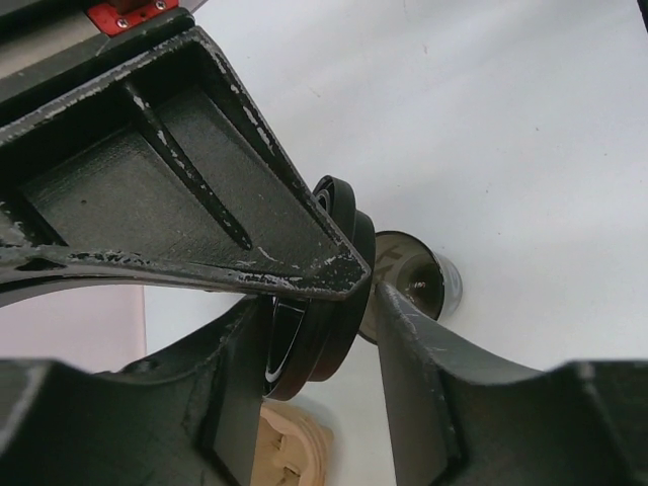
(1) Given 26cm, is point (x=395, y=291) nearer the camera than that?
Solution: yes
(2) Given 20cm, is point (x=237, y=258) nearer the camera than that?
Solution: yes
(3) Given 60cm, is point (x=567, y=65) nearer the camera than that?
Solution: yes
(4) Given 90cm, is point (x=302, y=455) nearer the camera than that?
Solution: yes
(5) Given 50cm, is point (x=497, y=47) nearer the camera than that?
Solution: yes
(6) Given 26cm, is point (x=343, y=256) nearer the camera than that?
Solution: yes
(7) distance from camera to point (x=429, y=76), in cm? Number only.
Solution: 39.5
